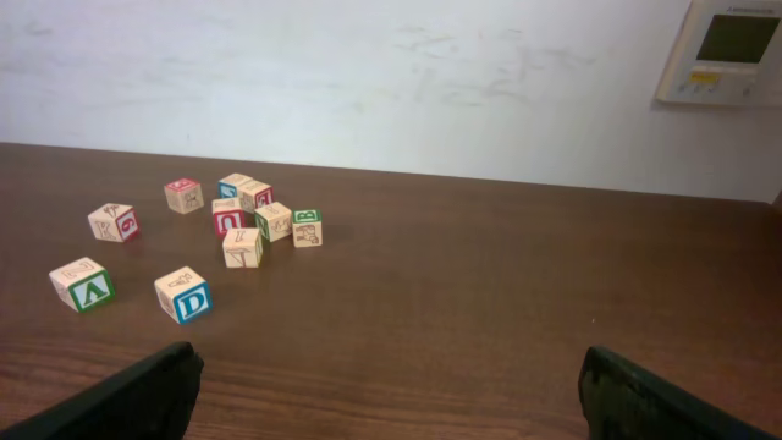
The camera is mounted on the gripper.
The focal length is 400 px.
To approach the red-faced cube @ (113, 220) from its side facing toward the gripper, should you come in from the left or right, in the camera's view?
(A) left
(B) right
(B) right

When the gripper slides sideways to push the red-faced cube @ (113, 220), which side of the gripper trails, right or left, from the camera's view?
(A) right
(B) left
(A) right

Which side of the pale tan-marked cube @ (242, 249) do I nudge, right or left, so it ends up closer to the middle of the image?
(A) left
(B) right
(A) left

